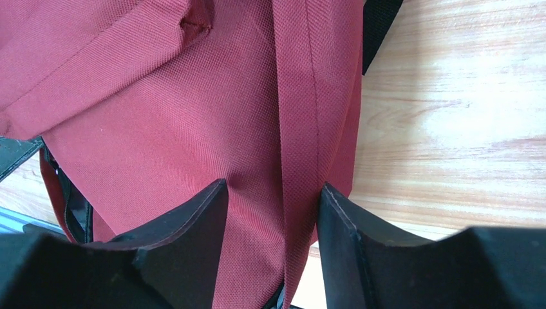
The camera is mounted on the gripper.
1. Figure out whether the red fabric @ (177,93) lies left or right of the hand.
To reach the red fabric @ (177,93), the hand has to go left.
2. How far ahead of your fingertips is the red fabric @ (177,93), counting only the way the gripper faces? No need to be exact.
The red fabric @ (177,93) lies ahead of the gripper tips, along the gripper axis, by 0.04 m.
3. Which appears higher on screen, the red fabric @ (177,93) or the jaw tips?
The red fabric @ (177,93) is higher in the camera image.
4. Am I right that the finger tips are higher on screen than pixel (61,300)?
Yes.
